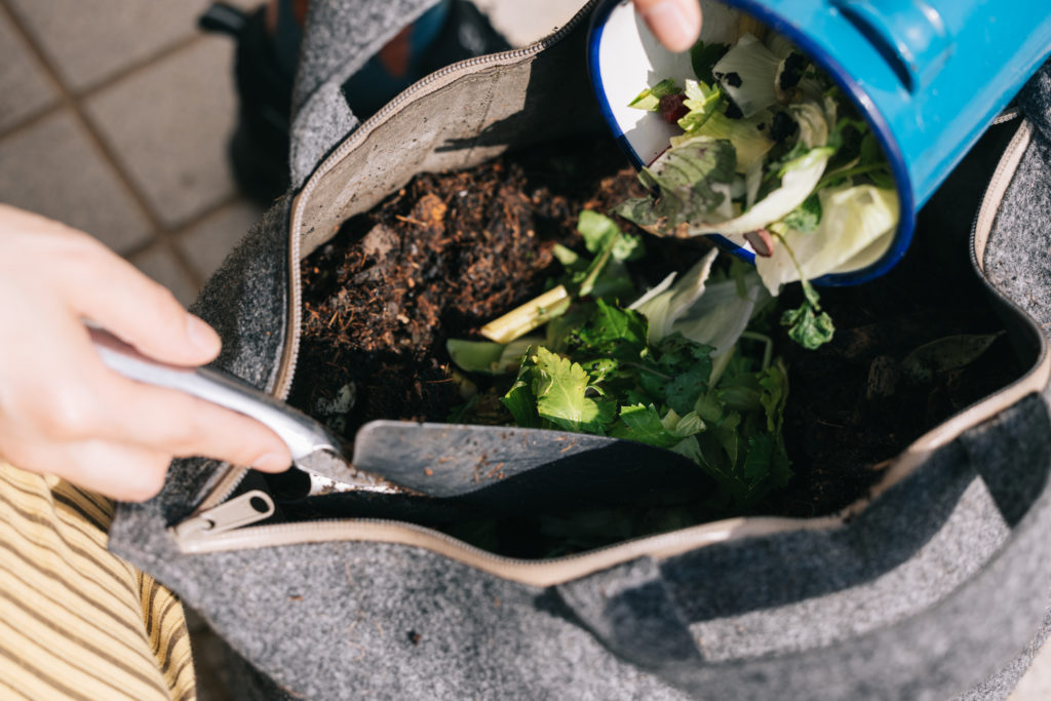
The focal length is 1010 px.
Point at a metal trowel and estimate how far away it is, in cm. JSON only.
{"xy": [438, 450], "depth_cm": 34.9}
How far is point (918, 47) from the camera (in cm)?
32.5
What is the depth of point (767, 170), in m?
0.372
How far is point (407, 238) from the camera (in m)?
0.438
